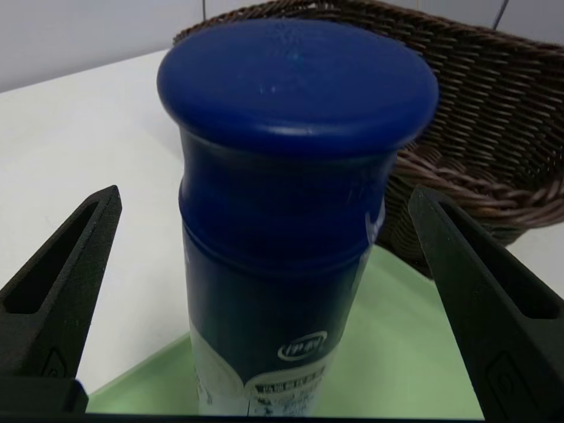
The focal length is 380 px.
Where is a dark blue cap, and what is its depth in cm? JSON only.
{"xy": [307, 89], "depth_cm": 5.9}
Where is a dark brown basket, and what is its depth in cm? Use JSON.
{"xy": [508, 150], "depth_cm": 30.4}
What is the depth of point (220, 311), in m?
0.089
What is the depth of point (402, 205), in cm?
21.2
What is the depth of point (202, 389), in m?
0.136
